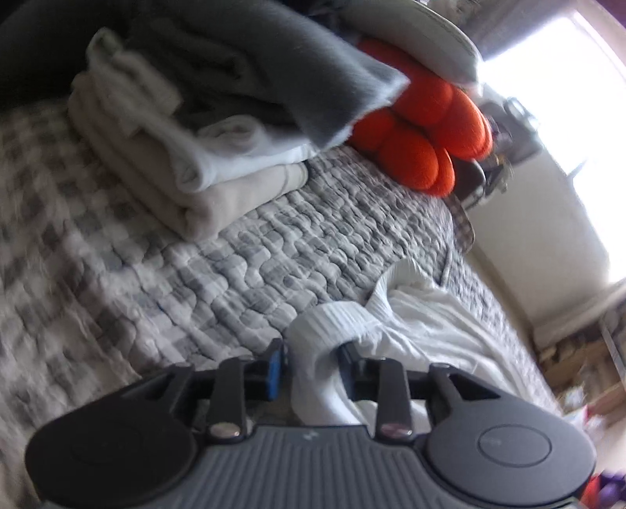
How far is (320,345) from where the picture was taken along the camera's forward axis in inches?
5.24

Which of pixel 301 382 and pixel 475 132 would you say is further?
pixel 475 132

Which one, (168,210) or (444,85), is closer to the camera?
(168,210)

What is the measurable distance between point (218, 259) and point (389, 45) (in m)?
0.51

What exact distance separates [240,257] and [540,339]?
2.64 m

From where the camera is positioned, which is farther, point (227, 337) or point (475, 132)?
point (475, 132)

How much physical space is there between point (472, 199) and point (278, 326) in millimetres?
1577

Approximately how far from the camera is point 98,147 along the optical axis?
0.512 ft

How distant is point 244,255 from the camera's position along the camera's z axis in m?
0.20

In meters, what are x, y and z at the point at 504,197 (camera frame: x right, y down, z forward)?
(1.478, -0.590, 1.813)

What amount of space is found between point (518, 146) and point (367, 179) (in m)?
1.56

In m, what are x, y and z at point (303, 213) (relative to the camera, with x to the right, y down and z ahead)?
(-0.006, -0.059, 0.275)

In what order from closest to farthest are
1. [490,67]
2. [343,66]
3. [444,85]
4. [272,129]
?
[343,66] < [272,129] < [444,85] < [490,67]

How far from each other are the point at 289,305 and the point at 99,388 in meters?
0.13

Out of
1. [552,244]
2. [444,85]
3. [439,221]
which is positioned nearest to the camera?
[444,85]

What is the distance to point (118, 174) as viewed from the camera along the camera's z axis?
0.16 m

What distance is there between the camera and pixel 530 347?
1855 millimetres

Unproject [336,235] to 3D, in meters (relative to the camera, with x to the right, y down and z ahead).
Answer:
(0.026, -0.039, 0.284)

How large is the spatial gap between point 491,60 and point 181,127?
225.8cm

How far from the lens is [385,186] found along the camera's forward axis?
45.6cm

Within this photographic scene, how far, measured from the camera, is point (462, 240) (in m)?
0.72

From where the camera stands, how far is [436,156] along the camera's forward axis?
482 millimetres

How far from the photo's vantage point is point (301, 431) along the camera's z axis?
0.203 feet
